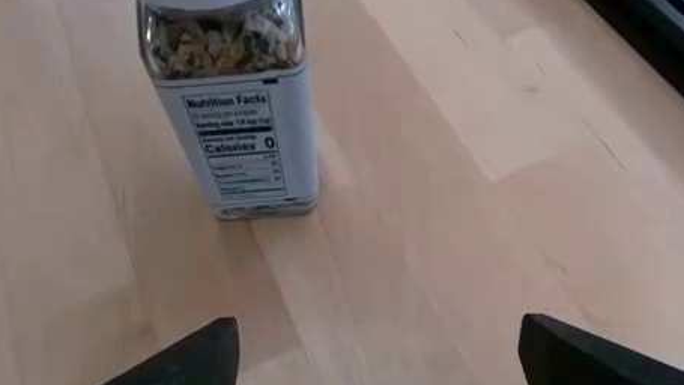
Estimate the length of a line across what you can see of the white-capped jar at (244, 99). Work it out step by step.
True size ≈ 4.1 cm
Endpoints: (164, 107), (309, 94)
Size in pixels = √((309 − 164)² + (107 − 94)²) = 146 px
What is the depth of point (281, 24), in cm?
12.4
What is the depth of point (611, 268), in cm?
18.4
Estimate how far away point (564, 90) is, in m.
0.22
